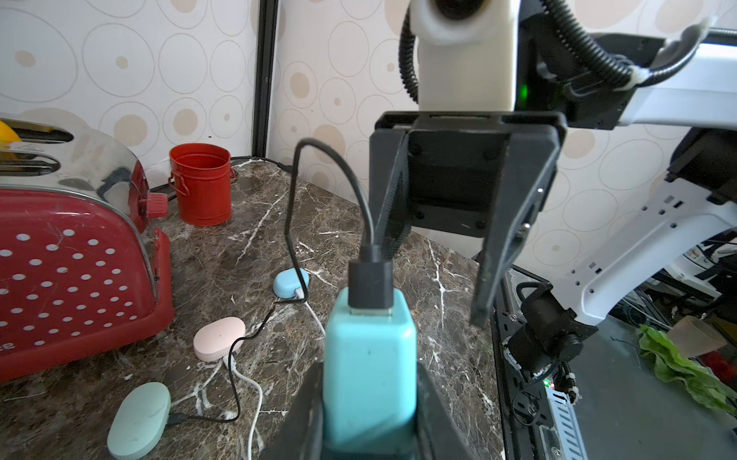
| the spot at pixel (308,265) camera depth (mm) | 499 |
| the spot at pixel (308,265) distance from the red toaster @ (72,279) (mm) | 308 |
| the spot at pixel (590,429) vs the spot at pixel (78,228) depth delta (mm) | 189 |
